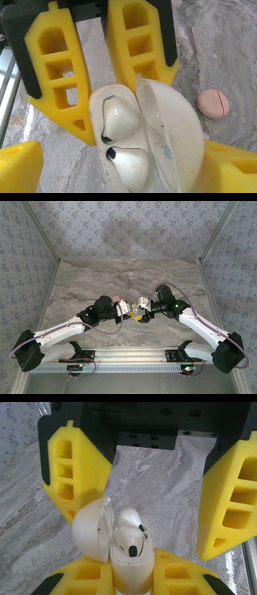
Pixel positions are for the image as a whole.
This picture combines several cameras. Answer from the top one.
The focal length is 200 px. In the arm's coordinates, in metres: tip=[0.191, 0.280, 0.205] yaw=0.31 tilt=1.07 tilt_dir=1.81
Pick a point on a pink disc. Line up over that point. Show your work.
Pink disc: pixel (213, 103)
Spot straight below the gripper: (114, 149)
Offset right in the picture ≈ 0.180 m
Offset up in the picture ≈ 0.116 m
Picture right, in the arm's axes = (cos(yaw), sin(yaw)) = (cos(0.31), sin(0.31)) = (0.952, 0.305)
Picture up, in the arm's axes = (-sin(yaw), cos(yaw)) = (-0.305, 0.952)
Move = offset right × picture right + offset up × picture up = 0.180 × (0.952, 0.305) + 0.116 × (-0.305, 0.952) = (0.136, 0.165) m
New position = tip + move = (0.191, 0.280) + (0.136, 0.165) = (0.327, 0.445) m
Distance to move = √(0.136² + 0.165²) = 0.214 m
Lined up before moving (within 0.02 m)? 0.214 ≥ 0.02, so no
